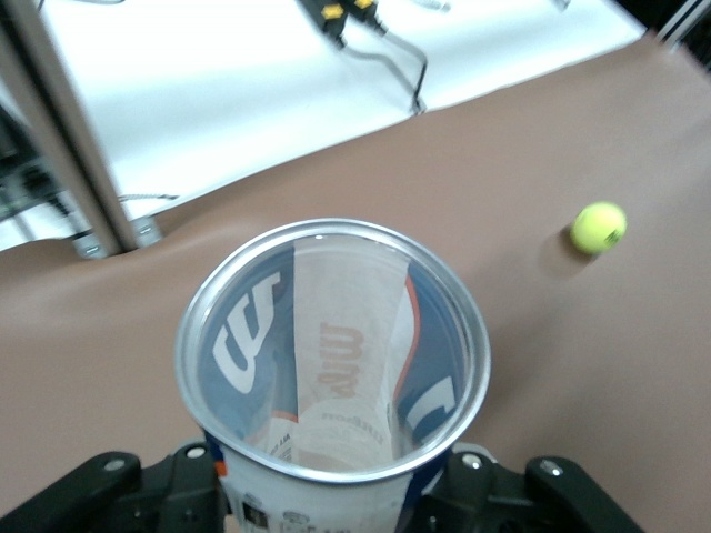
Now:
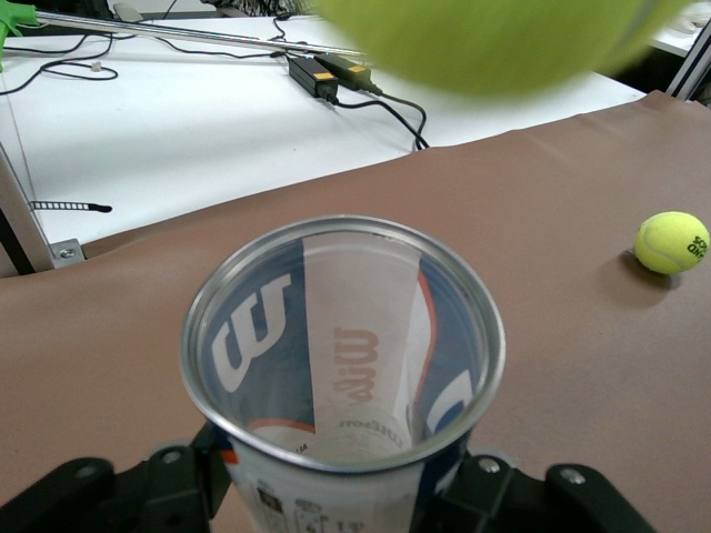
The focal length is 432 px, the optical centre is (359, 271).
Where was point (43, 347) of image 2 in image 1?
[151, 309]
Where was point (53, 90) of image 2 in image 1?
[68, 17]
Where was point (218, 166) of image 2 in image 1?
[242, 126]
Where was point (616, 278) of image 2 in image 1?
[550, 253]
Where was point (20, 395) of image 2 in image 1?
[147, 344]
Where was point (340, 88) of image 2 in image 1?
[348, 21]
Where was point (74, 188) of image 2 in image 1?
[123, 151]
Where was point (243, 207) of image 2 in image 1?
[271, 179]
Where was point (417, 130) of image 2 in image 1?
[416, 84]
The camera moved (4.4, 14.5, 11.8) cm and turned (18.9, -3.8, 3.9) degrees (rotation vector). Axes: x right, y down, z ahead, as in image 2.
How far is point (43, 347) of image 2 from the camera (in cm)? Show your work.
Same point in image 1: (151, 309)
Lens distortion: small
Without the rotation = (151, 309) rotated by (-18.9, 3.8, -3.9) degrees = (176, 474)
Shift in x = 176 - 43 = 133 px
Pixels from centre = 176 - 359 = -183 px
Depth = (focal length × move right - pixels from centre × move ahead) / shift = (432 × 4.4 - (-183) × 11.8) / 133 = (1900.8 - (-2159.4)) / 133 = 4060.2 / 133 = 30.5 cm
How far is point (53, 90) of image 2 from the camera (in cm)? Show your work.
Same point in image 1: (68, 17)
Lens distortion: small
Without the rotation = (68, 17) rotated by (-18.9, 3.8, -3.9) degrees = (128, 204)
Shift in y = 204 - 90 = 114 px
Pixels from centre = 204 - 271 = -67 px
Depth = (focal length × move down - pixels from centre × move ahead) / shift = (432 × 14.5 - (-67) × 11.8) / 114 = (6264 - (-790.6)) / 114 = 7054.6 / 114 = 61.9 cm
